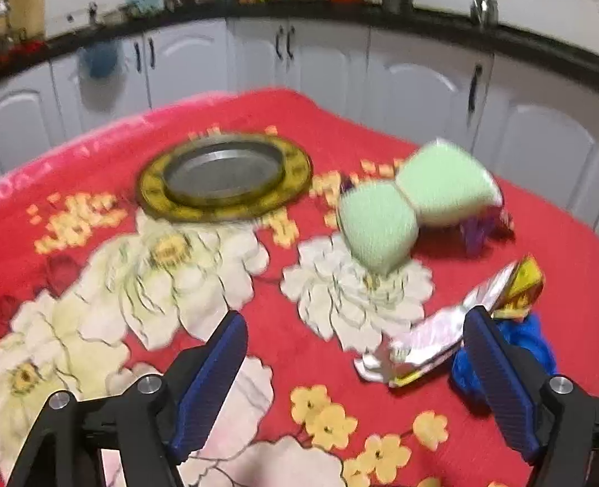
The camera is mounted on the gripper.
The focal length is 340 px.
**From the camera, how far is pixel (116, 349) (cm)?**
~19.1 cm.

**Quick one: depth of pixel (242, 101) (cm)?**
~53.0 cm.

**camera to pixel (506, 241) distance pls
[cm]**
~28.6 cm.

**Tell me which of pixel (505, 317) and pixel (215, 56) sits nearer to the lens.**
Pixel (505, 317).

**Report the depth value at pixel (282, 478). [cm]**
~14.3 cm.

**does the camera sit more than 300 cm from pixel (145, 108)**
No.

